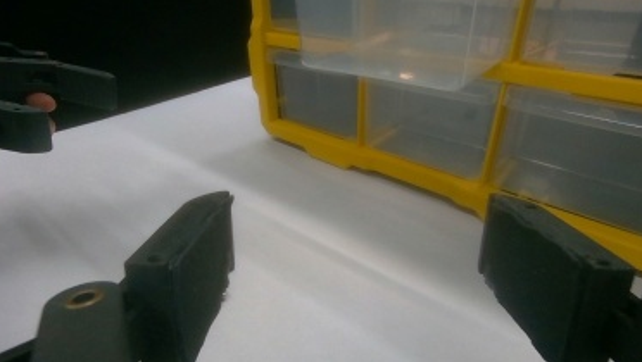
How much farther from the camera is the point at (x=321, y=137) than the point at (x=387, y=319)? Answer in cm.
17.3 cm

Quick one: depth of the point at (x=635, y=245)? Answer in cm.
23.0 cm

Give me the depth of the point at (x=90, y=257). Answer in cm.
27.0 cm

